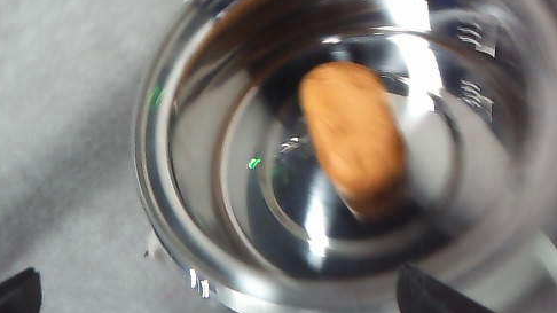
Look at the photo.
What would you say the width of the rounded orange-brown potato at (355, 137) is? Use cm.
4.9 centimeters

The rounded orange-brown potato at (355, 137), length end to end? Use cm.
10.0 centimeters

